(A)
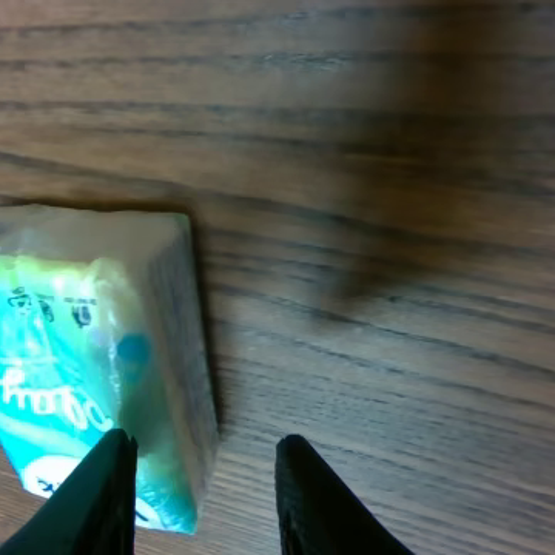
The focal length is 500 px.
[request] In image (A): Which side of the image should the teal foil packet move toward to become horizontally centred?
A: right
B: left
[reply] A: right
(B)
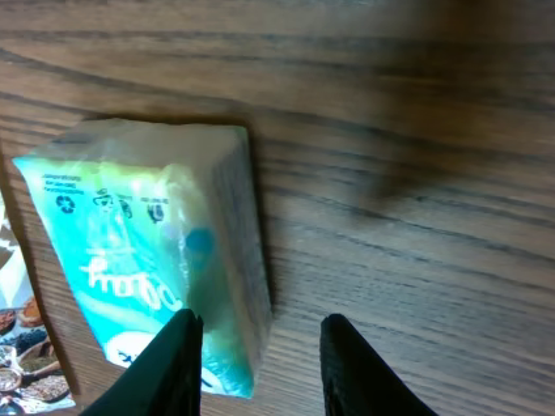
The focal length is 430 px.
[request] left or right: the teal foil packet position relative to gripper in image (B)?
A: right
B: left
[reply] B: left
